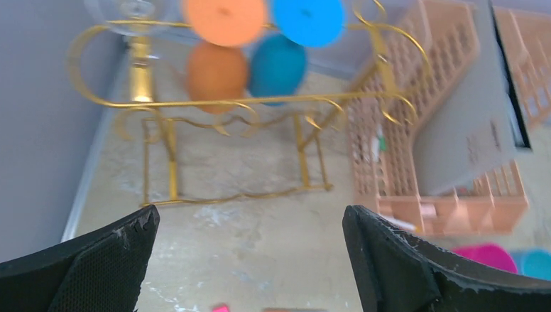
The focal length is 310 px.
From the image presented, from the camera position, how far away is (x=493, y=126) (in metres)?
0.385

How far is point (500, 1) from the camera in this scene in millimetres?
496

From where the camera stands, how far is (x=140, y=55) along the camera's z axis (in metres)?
0.256

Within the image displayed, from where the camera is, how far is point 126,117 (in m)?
0.576

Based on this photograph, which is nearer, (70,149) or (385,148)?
(70,149)

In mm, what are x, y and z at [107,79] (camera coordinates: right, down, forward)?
(-331, -150, 596)

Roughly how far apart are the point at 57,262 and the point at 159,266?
1.569 ft

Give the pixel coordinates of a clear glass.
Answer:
[132, 1]

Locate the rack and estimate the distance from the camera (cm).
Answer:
(141, 85), 24.9 cm

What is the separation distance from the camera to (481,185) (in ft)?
1.971

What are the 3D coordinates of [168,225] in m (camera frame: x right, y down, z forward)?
(-0.187, 0.122, 0.529)

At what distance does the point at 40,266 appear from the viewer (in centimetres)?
7.2

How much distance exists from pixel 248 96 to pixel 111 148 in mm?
297

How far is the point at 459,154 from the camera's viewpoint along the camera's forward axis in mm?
452

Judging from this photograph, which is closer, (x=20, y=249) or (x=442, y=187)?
(x=20, y=249)

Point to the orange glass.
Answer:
[216,71]

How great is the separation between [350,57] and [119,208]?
21.62 inches

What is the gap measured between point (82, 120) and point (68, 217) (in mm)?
166

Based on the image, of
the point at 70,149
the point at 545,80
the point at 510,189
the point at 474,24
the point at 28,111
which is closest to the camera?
the point at 28,111

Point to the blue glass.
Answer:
(277, 65)

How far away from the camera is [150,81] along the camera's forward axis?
10.02 inches
